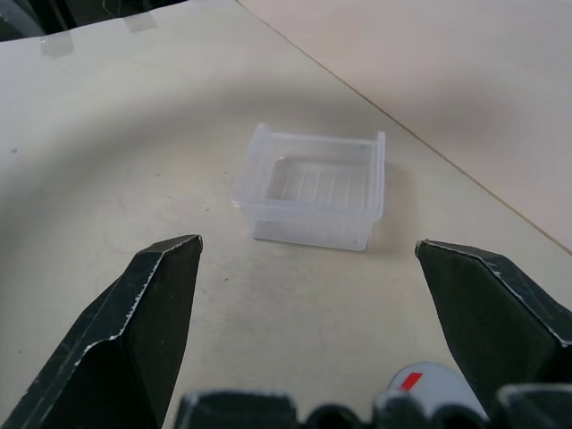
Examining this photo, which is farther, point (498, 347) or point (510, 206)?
point (510, 206)

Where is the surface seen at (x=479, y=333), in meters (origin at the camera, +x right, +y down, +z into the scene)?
(0.042, 0.025, 0.074)

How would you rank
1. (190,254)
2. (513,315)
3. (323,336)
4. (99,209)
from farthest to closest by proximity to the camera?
1. (99,209)
2. (323,336)
3. (190,254)
4. (513,315)

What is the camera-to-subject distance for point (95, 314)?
0.200 ft

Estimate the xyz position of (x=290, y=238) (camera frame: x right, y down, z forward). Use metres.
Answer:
(0.006, 0.017, 0.261)

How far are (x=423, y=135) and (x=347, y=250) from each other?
6.08 inches

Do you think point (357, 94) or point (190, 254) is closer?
point (190, 254)

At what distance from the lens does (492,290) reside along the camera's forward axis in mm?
70

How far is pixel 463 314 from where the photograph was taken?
7.9cm

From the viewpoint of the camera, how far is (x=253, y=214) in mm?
253

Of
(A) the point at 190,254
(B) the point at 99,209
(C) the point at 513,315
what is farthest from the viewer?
(B) the point at 99,209

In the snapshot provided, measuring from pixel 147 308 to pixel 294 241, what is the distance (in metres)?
0.20

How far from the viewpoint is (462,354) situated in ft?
0.26

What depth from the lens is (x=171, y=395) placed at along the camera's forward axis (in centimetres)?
7.4

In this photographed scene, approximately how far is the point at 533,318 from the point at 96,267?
0.26m

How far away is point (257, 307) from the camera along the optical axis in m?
0.23

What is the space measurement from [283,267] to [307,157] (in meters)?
0.12

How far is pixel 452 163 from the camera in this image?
1.009ft

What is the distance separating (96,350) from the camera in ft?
0.18

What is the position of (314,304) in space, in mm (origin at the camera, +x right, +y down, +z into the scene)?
(21, 58, 228)

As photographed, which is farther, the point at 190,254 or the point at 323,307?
the point at 323,307

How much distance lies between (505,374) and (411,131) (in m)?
0.30

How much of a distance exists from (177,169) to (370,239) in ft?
0.60
